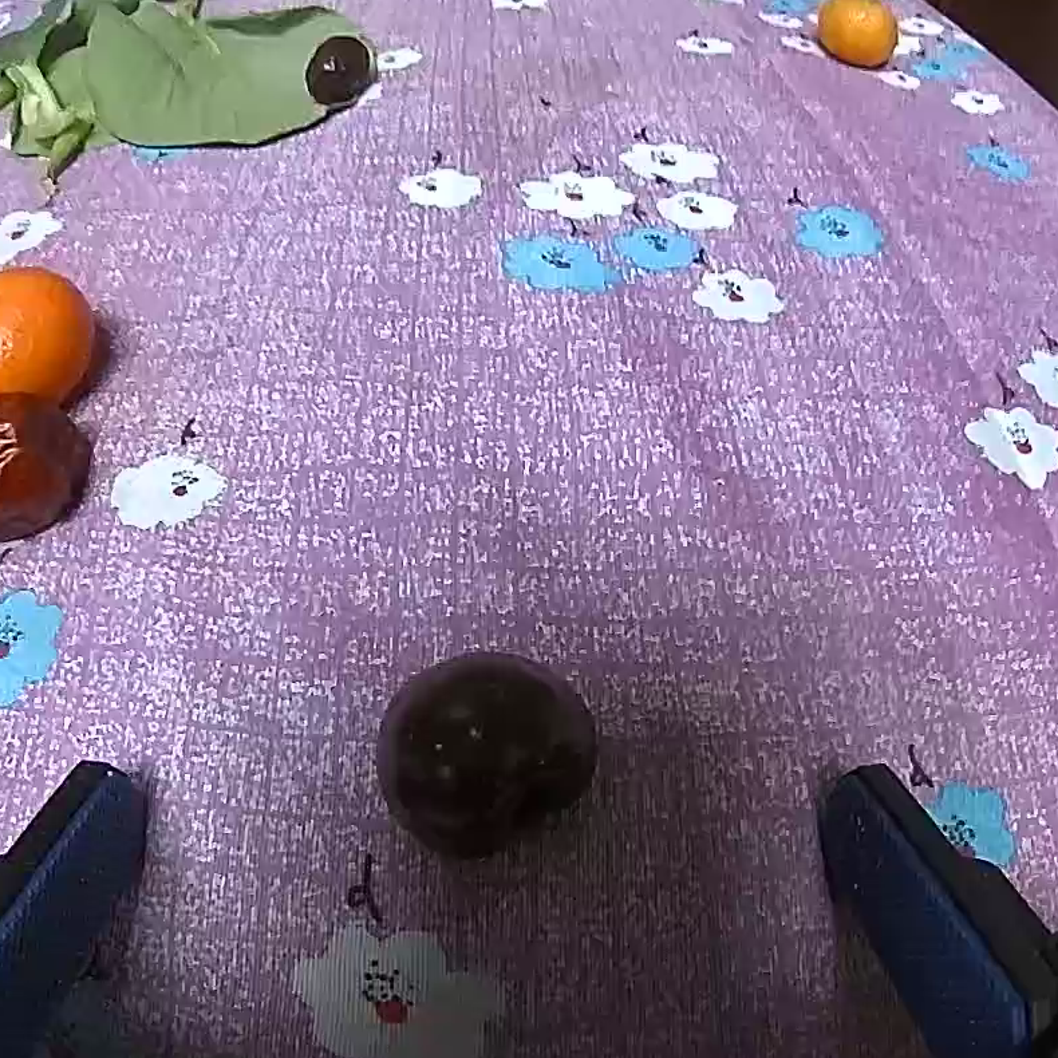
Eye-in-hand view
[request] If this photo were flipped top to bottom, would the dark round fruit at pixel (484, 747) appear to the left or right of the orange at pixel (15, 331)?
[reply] Right
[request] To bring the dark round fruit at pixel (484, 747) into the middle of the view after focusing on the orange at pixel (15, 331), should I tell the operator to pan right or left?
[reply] Right
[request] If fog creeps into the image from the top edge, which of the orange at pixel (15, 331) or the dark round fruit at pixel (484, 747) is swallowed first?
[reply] The orange
